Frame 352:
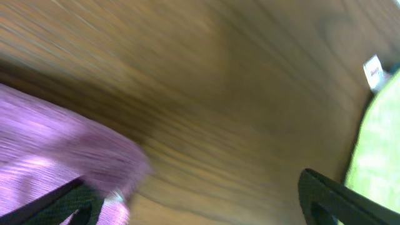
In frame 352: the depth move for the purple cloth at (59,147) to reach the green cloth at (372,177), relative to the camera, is farther
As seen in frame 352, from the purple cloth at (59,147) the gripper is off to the right.
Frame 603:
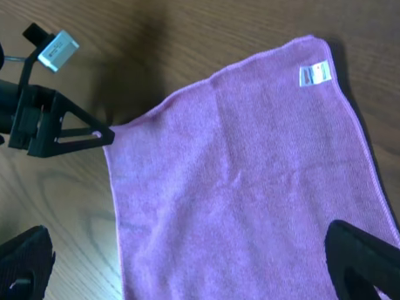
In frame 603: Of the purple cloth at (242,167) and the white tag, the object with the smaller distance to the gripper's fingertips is the purple cloth.
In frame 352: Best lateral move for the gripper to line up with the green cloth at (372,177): right.
